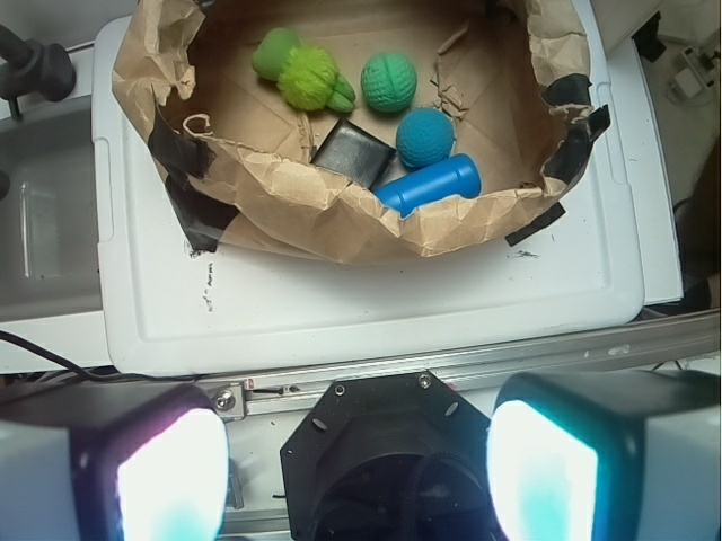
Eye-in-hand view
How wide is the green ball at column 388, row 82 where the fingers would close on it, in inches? 1.5
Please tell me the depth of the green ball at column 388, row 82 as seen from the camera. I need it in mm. 253
